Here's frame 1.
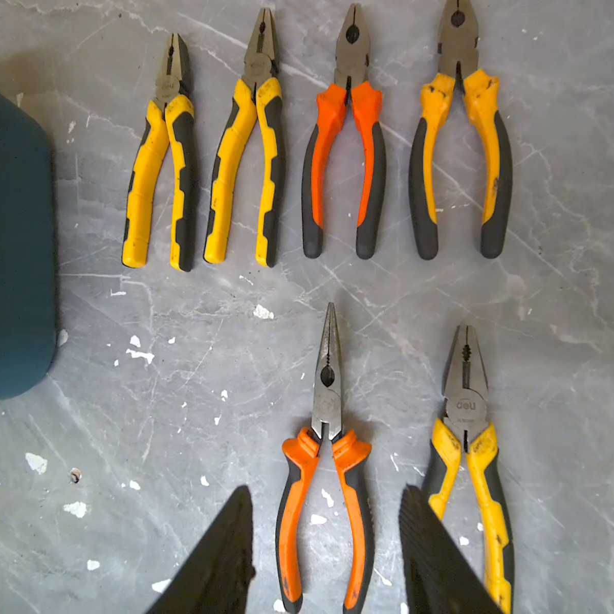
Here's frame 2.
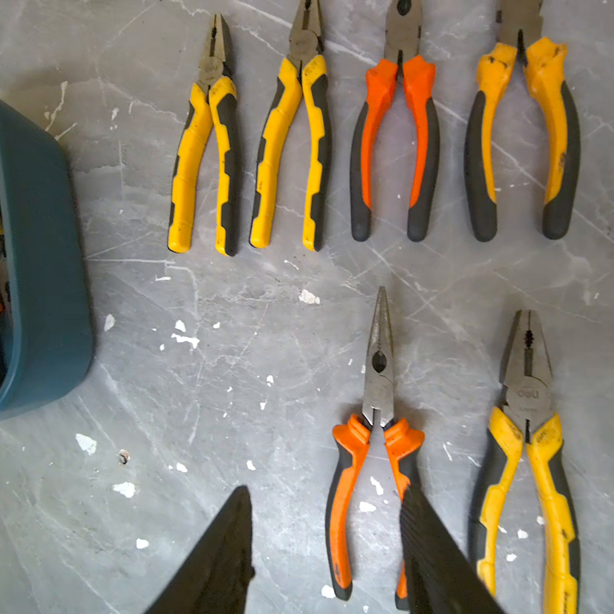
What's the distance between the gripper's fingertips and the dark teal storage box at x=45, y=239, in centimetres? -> Approx. 26.7 centimetres.
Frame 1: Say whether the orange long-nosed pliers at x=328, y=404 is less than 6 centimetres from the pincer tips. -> No.
